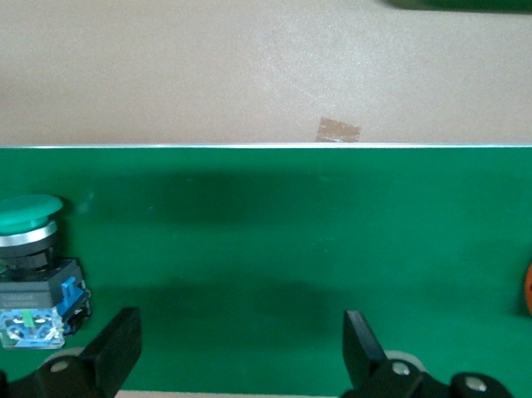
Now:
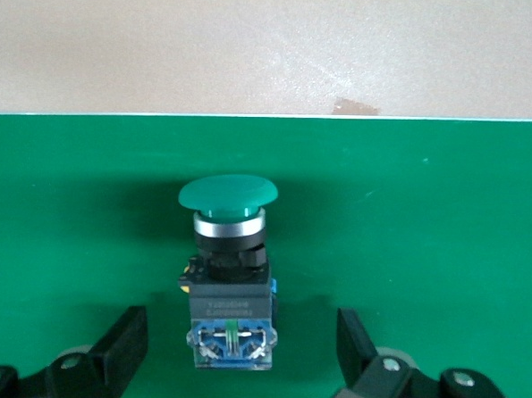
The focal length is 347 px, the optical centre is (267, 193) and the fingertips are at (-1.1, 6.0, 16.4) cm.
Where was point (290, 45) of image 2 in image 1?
[279, 72]
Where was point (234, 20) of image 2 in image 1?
[230, 51]
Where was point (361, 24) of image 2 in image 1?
[342, 53]
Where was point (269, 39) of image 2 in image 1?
[261, 68]
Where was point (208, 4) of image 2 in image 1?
[207, 38]
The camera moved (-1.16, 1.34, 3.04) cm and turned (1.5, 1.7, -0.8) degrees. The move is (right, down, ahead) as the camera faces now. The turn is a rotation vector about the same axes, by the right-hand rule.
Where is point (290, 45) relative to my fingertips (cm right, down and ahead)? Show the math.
In image 1: (279, 72)
Lens distortion: small
With the camera's turn undone = (279, 72) rotated by (-1.5, -1.7, 0.8) degrees = (270, 82)
Shift in y = 82 - 45 = 37 px
Pixels from centre = 82 - 193 = -111 px
Depth = (focal length × move down - pixels from centre × move ahead) / shift = (347 × 1.34 - (-111) × 3.04) / 37 = (464.98 - (-337.44)) / 37 = 802.42 / 37 = 21.7 cm
Right of the camera = (x - centre x) × depth / focal length = (290 - 267) × 21.7 / 347 = 1.4 cm
Down from the camera = (y - centre y) × depth / focal length = (45 - 193) × 21.7 / 347 = -9.3 cm
From the fingertips = (right, down, depth) - fingertips = (1.4, -9.3, 21.7) - (-1.1, 6.0, 16.4) = (2.5, -15.3, 5.3) cm
Would the fingertips close on that exact spot? no
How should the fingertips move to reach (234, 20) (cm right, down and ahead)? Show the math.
In image 1: (230, 51)
Lens distortion: small
With the camera's turn undone = (230, 51) rotated by (-1.5, -1.7, 0.8) degrees = (222, 60)
Shift in y = 60 - 20 = 40 px
Pixels from centre = 60 - 193 = -133 px
Depth = (focal length × move down - pixels from centre × move ahead) / shift = (347 × 1.34 - (-133) × 3.04) / 40 = (464.98 - (-404.32)) / 40 = 869.3 / 40 = 21.7 cm
Right of the camera = (x - centre x) × depth / focal length = (234 - 267) × 21.7 / 347 = -2.1 cm
Down from the camera = (y - centre y) × depth / focal length = (20 - 193) × 21.7 / 347 = -10.8 cm
From the fingertips = (right, down, depth) - fingertips = (-2.1, -10.8, 21.7) - (-1.1, 6.0, 16.4) = (-1.0, -16.8, 5.3) cm
Would the fingertips close on that exact spot? no
